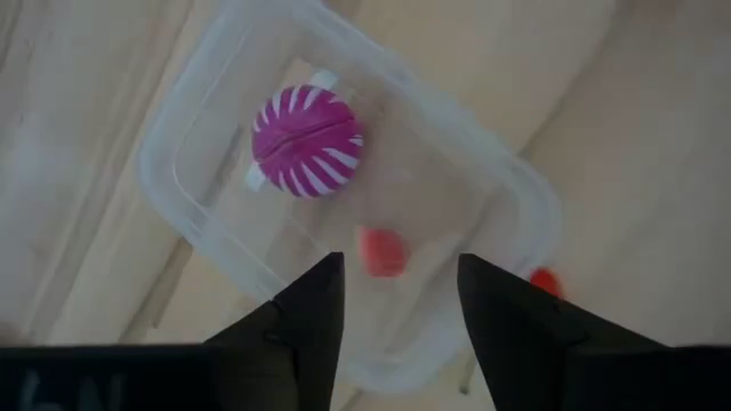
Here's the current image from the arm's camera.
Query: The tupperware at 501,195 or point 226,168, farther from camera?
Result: point 226,168
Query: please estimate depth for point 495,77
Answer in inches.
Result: 7.3 inches
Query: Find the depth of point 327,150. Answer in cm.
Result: 16.9 centimetres
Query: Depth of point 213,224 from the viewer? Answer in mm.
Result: 230 millimetres
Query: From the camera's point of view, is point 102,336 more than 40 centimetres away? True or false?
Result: false
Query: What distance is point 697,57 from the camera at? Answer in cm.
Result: 16.8 centimetres
